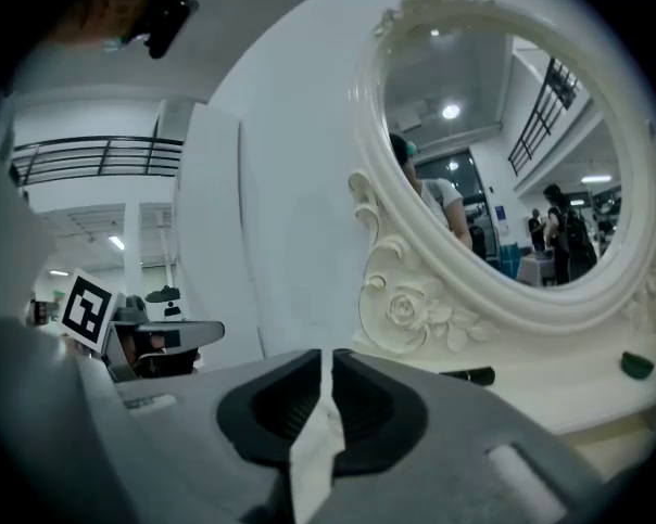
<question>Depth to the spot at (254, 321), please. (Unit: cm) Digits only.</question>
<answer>63.1</answer>
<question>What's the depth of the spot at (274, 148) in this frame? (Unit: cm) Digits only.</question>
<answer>48.4</answer>
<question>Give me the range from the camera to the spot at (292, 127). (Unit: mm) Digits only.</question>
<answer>421</answer>
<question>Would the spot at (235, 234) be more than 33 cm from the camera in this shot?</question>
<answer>yes</answer>
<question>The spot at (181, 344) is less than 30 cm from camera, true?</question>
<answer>yes</answer>
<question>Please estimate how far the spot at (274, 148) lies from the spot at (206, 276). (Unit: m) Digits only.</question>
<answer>0.511</answer>
